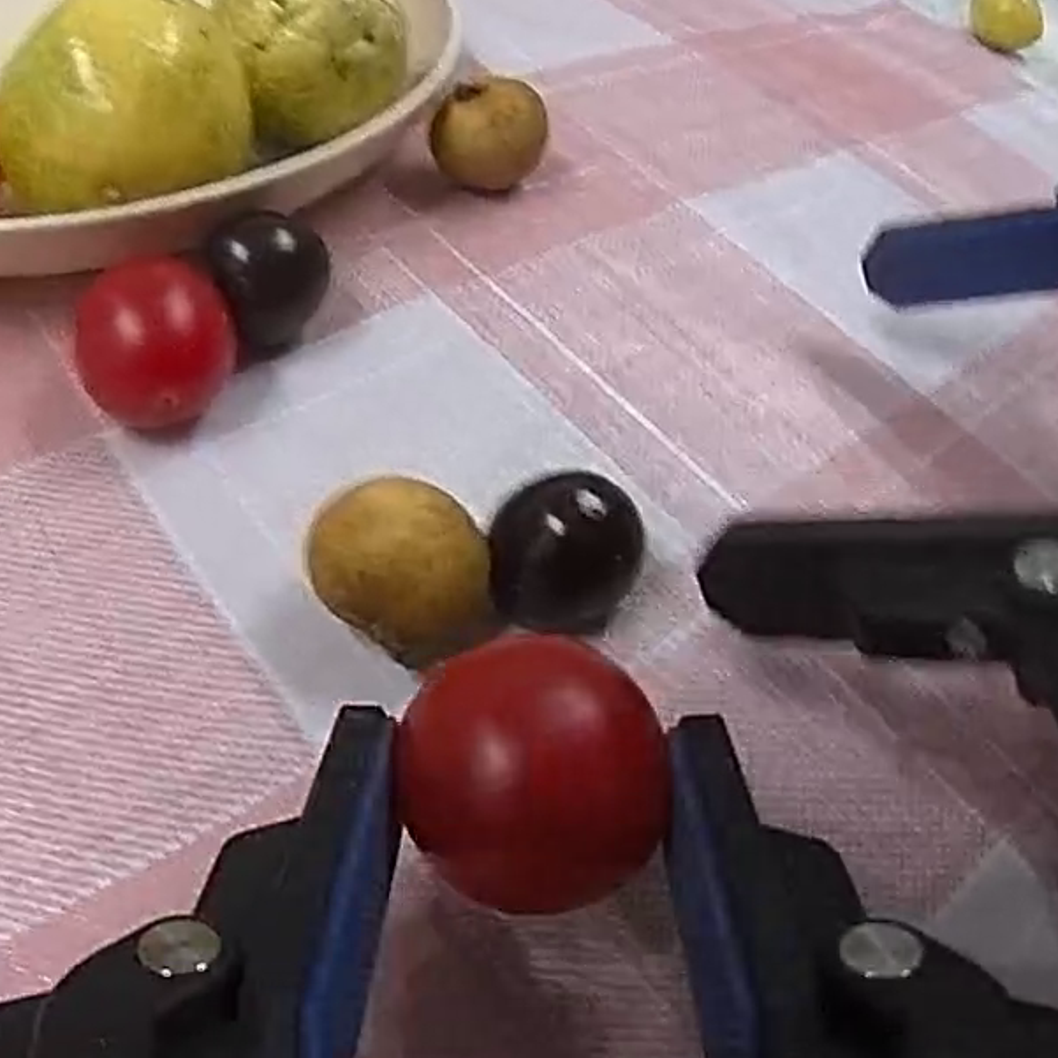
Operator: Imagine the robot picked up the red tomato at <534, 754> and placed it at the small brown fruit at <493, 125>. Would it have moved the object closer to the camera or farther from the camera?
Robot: Farther
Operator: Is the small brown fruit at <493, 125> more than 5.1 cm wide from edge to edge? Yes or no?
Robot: No
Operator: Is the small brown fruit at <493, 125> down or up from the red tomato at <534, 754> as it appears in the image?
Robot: Up
